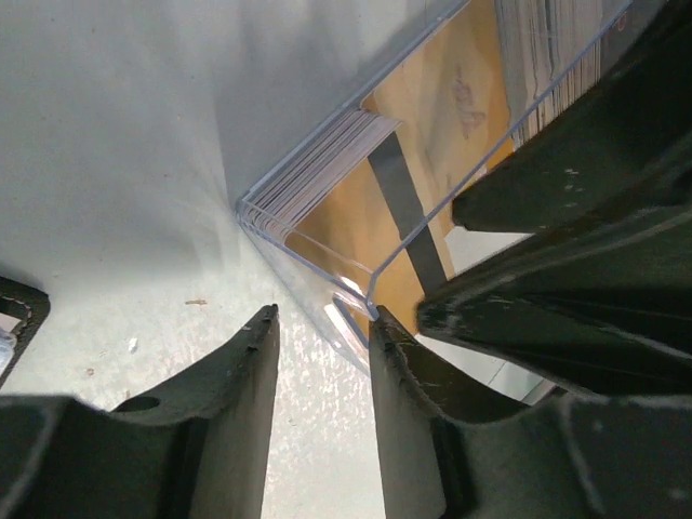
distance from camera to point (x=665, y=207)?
9.0 centimetres
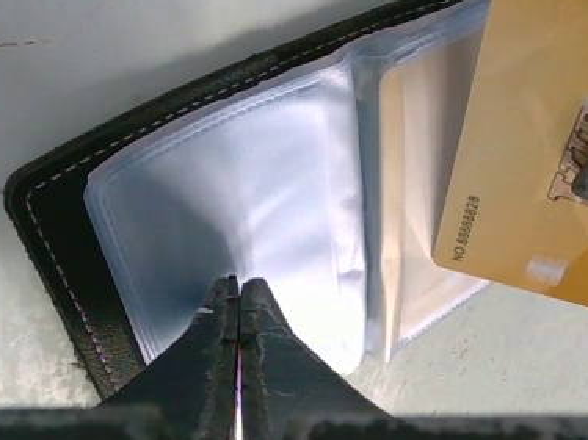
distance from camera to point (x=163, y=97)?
12.4 centimetres
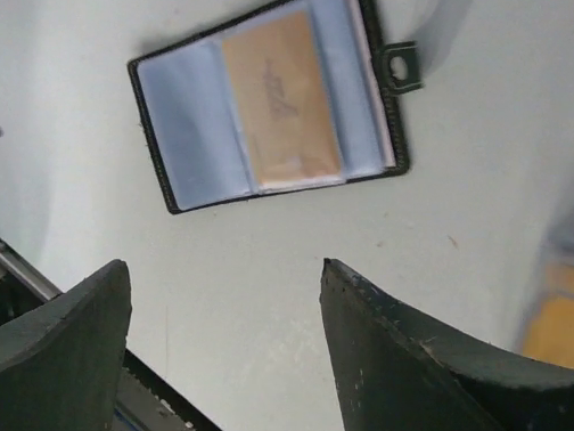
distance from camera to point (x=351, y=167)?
26.5 centimetres
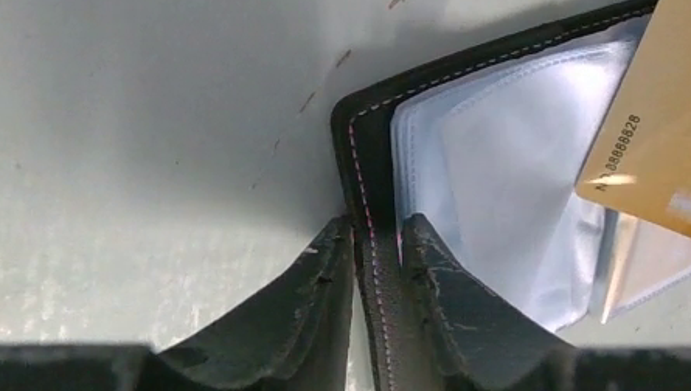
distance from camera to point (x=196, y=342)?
8.3 centimetres
